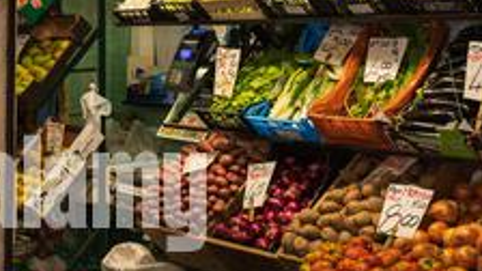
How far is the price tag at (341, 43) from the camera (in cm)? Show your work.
Edge pixels: (351, 24), (325, 64)
Physical size ≈ 22.9 cm
Size in pixels = √((351 − 325)² + (64 − 24)²) = 48 px
Focal length ≈ 1090 px
Depth = focal length × physical size ÷ size in pixels = 1090 × 22.9 ÷ 48 = 520.0 cm
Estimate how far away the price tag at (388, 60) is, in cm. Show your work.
Edge pixels: (379, 36), (379, 84)
Physical size ≈ 21.1 cm
Size in pixels = 84 − 36 = 48 px
Depth = focal length × physical size ÷ size in pixels = 1090 × 21.1 ÷ 48 = 479.1 cm
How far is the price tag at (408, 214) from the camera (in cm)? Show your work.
Edge pixels: (412, 184), (397, 237)
Physical size ≈ 23.2 cm
Size in pixels = √((412 − 397)² + (237 − 184)²) = 55 px
Depth = focal length × physical size ÷ size in pixels = 1090 × 23.2 ÷ 55 = 459.8 cm
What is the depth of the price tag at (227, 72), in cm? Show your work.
Edge pixels: (229, 47), (224, 97)
Physical size ≈ 27.0 cm
Size in pixels = √((229 − 224)² + (97 − 47)²) = 50 px
Depth = focal length × physical size ÷ size in pixels = 1090 × 27.0 ÷ 50 = 588.6 cm
